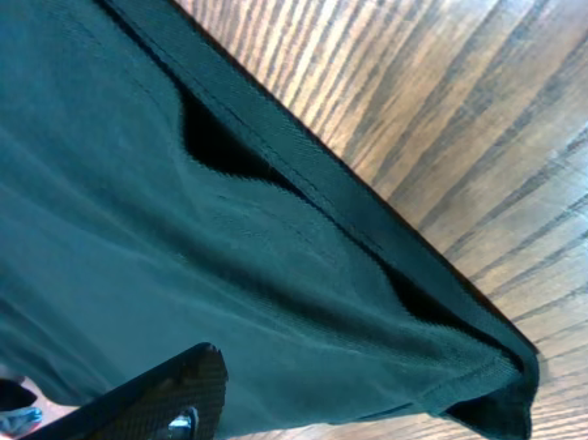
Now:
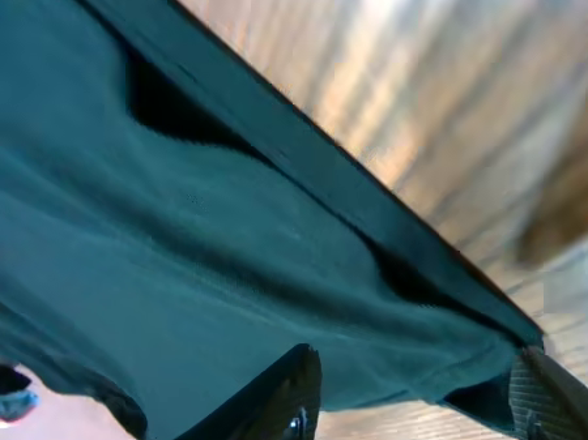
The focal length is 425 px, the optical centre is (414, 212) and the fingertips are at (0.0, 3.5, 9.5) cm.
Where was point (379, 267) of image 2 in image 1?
[393, 288]
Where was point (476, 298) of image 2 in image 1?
[480, 319]
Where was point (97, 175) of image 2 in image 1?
[138, 197]
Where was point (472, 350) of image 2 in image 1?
[473, 366]
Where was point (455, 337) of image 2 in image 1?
[458, 354]
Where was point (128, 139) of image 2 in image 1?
[176, 169]
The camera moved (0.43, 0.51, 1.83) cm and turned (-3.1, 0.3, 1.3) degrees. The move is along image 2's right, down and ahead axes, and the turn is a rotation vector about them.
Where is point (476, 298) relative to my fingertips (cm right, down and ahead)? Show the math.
In image 1: (480, 319)
Lens distortion: small
Corrected for the turn = (480, 319) rotated by (3.1, -0.3, -1.3) degrees = (479, 293)
Shift in y = 293 − 298 = -5 px, too small to triangulate
Depth ≈ 11.8 cm
Right of the camera = (x − centre x) × depth ÷ focal length = (476 − 414) × 11.8 ÷ 425 = 1.7 cm
Down from the camera = (y − centre y) × depth ÷ focal length = (298 − 212) × 11.8 ÷ 425 = 2.4 cm
From the fingertips = (right, down, depth) − fingertips = (1.7, 2.4, 11.8) − (0.0, 3.5, 9.5) = (1.7, -1.1, 2.3) cm
Is that point where the fingertips would close? no
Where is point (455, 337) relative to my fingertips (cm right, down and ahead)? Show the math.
In image 1: (458, 354)
Lens distortion: small
Corrected for the turn = (458, 354) rotated by (3.1, -0.3, -1.3) degrees = (458, 328)
Shift in y = 328 − 337 = -9 px, too small to triangulate
Depth ≈ 13.0 cm
Right of the camera = (x − centre x) × depth ÷ focal length = (455 − 414) × 13.0 ÷ 425 = 1.3 cm
Down from the camera = (y − centre y) × depth ÷ focal length = (337 − 212) × 13.0 ÷ 425 = 3.8 cm
From the fingertips = (right, down, depth) − fingertips = (1.3, 3.8, 13.0) − (0.0, 3.5, 9.5) = (1.3, 0.3, 3.5) cm
Is that point where the fingertips would close? no
